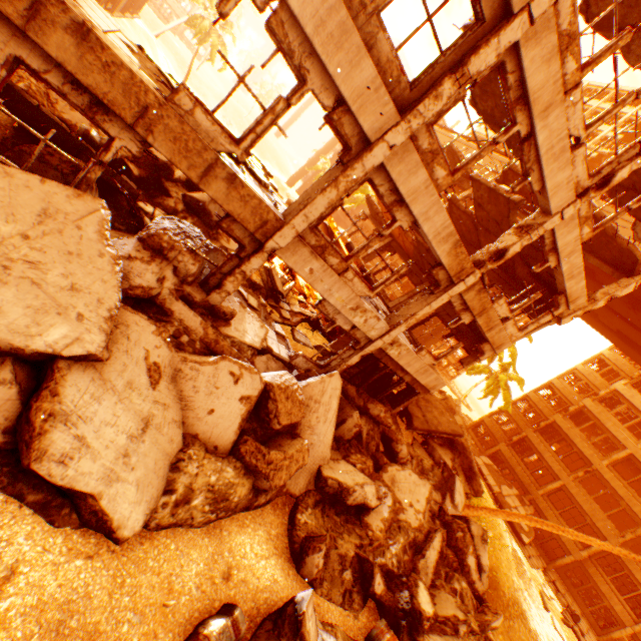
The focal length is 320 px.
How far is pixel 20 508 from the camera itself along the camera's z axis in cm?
392

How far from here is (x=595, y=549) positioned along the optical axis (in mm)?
26297

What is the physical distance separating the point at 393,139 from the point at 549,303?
1067cm

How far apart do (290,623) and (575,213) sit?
1152cm

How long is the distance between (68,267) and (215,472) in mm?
4239

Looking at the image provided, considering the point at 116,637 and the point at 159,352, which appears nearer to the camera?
the point at 116,637

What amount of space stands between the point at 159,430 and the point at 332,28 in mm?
7163

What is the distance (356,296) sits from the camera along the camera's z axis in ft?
29.2

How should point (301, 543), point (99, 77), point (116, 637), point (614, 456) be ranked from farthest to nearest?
point (614, 456) → point (301, 543) → point (99, 77) → point (116, 637)

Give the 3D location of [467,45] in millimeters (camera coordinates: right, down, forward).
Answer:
(2623, -4916, 5730)

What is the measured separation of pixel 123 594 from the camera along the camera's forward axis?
14.0 ft

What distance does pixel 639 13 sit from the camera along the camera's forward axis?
7070mm

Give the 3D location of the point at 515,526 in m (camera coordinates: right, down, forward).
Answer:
(16.31, 17.23, 26.83)

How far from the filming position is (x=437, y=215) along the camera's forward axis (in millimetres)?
7812

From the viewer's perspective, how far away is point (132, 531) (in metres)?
4.67

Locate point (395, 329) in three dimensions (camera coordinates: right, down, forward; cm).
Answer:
(236, 27, 1015)

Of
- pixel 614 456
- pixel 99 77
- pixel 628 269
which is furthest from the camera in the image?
pixel 614 456

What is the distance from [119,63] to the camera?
4680 millimetres

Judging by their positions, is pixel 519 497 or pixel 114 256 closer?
pixel 114 256

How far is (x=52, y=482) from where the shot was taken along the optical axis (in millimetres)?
3928

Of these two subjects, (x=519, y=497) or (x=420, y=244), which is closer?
(x=420, y=244)

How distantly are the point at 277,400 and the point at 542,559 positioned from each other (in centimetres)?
3437

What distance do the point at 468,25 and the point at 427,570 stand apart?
517 inches
